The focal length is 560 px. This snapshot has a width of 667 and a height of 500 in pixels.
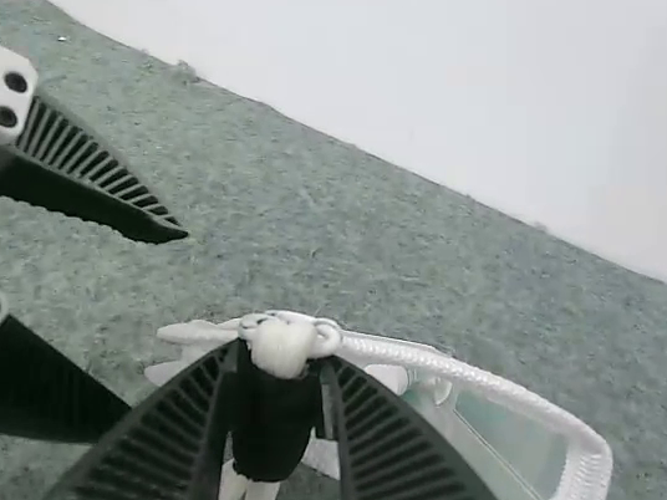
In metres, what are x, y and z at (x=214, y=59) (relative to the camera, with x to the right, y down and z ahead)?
(-0.121, -0.195, 0.569)

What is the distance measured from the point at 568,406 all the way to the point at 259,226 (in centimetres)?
23.4

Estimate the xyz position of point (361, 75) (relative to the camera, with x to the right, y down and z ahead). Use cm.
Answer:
(2.5, -15.9, 51.1)

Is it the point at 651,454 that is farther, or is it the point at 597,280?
the point at 597,280

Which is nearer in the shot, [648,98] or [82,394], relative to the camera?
[82,394]

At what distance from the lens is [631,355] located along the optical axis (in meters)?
0.384

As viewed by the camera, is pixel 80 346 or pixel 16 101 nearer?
pixel 16 101

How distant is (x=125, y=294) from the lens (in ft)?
1.125

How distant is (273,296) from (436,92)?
0.248 meters

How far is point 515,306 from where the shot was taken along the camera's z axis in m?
0.400

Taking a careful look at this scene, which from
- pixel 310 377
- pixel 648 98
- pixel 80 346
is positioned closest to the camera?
pixel 310 377

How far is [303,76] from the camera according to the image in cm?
53.6

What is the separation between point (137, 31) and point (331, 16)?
0.763ft

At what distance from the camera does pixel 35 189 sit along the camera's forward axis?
0.156 m

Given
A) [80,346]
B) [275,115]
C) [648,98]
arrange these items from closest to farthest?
1. [80,346]
2. [648,98]
3. [275,115]

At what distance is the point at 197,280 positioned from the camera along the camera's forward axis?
0.361 metres

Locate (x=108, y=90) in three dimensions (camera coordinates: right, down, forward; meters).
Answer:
(-0.212, -0.151, 0.525)

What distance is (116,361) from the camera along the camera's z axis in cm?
30.8

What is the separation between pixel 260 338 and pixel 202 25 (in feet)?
1.668

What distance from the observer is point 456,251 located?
0.433 m

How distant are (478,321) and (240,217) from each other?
18.5 cm

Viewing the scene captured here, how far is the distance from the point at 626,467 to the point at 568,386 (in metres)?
0.053

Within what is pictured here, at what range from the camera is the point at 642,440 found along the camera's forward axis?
333 millimetres
